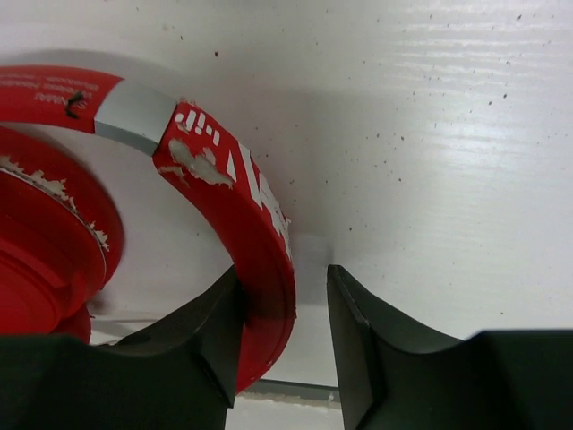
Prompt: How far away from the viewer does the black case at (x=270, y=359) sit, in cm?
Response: No black case in this image.

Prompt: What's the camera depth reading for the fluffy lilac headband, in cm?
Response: Can't see any fluffy lilac headband.

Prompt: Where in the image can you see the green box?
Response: Not in frame.

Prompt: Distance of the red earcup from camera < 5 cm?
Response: No.

